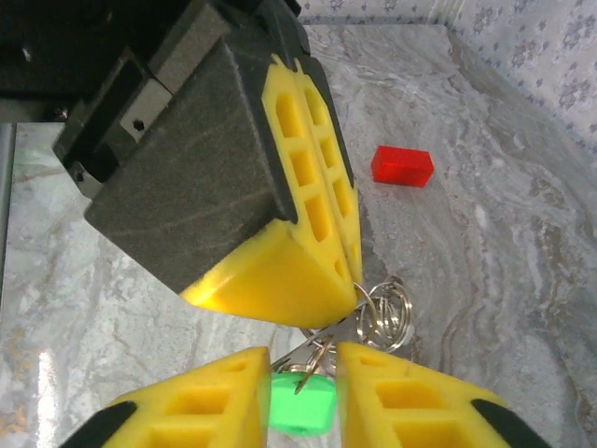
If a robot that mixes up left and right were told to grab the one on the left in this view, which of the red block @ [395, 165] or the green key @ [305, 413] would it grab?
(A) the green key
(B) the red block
(B) the red block
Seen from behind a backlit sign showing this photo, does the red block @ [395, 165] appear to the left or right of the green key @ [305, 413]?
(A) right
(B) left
(B) left
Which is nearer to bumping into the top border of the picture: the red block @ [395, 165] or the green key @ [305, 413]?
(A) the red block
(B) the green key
(A) the red block
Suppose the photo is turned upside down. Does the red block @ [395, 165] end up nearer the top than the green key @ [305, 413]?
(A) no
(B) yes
(A) no
